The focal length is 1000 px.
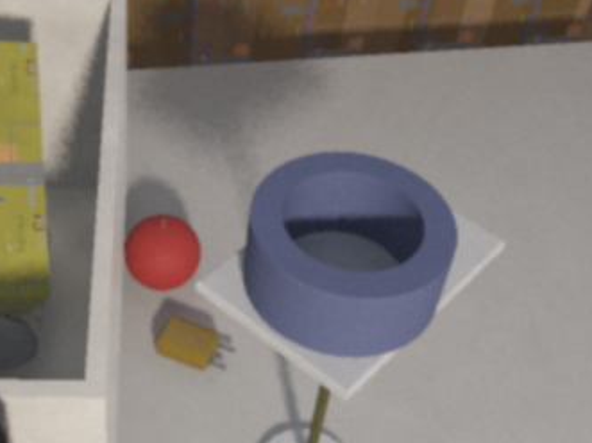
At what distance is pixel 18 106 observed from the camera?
68.9 centimetres

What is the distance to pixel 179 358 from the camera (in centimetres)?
79.7

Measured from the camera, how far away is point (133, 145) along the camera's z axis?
0.990m

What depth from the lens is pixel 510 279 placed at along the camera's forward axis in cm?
92.0

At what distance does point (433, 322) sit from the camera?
874 millimetres
